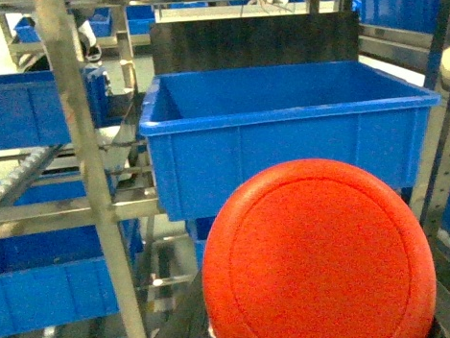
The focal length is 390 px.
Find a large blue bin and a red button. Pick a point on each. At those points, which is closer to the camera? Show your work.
Large blue bin: at (288, 124), depth ≈ 56.8 cm
Red button: at (319, 261), depth ≈ 6.5 cm
Depths: 6.5 < 56.8
Closer: red button
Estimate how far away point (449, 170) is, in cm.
87.8
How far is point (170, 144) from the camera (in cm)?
54.3
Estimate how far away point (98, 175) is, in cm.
63.9
